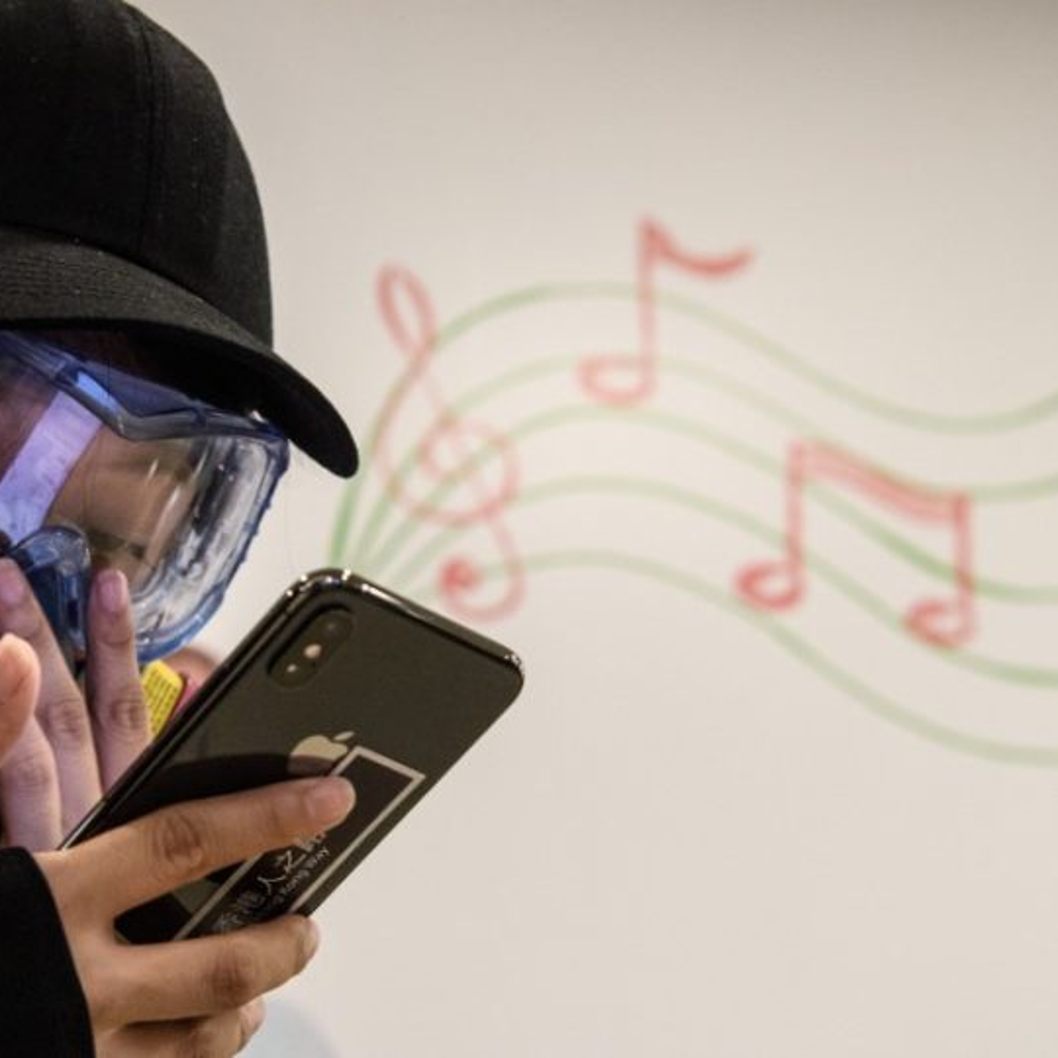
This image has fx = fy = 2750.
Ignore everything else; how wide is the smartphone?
7 centimetres

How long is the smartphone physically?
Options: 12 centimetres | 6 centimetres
12 centimetres

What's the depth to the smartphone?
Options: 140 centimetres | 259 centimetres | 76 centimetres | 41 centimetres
76 centimetres

